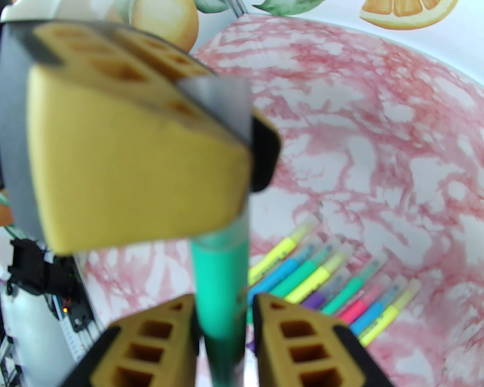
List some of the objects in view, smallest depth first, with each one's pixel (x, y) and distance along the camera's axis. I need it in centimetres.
- yellow highlighter: [388, 316], 17.1 cm
- blue highlighter: [374, 311], 18.0 cm
- pink highlighter: [356, 309], 18.9 cm
- purple highlighter: [315, 300], 21.4 cm
- yellow highlighter: [314, 281], 22.2 cm
- blue highlighter: [288, 267], 24.1 cm
- yellow highlighter: [279, 253], 25.4 cm

